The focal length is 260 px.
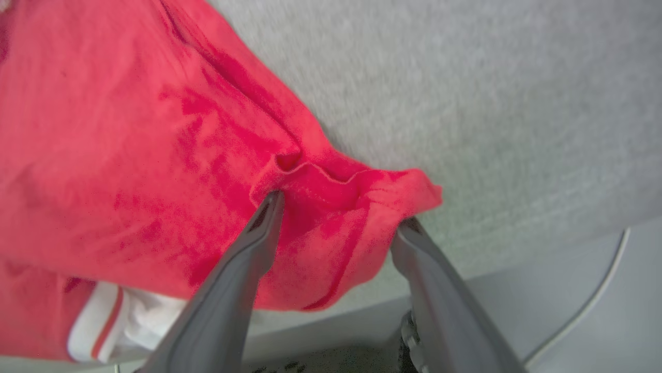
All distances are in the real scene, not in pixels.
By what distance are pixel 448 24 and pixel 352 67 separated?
1.67 inches

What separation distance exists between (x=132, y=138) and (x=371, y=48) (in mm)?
139

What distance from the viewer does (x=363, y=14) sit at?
0.110m

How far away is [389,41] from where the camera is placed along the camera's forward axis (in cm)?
10.9

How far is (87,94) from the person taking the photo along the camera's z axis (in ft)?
0.498

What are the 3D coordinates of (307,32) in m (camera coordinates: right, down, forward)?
(-0.010, -0.071, 0.117)

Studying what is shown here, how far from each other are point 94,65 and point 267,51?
0.378 ft

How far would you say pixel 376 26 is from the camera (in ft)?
0.358

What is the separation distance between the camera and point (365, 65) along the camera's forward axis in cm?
11.3

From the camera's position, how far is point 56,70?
0.499ft

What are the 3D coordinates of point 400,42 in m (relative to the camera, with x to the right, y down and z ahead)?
(0.030, -0.061, 0.108)

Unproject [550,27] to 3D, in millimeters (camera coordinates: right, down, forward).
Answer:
(87, -62, 94)

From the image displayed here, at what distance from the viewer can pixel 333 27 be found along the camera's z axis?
0.114m

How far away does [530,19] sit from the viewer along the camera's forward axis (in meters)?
0.095

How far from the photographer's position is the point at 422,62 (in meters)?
0.106

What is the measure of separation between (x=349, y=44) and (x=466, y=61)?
0.165 ft

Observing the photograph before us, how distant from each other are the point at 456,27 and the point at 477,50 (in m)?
0.013
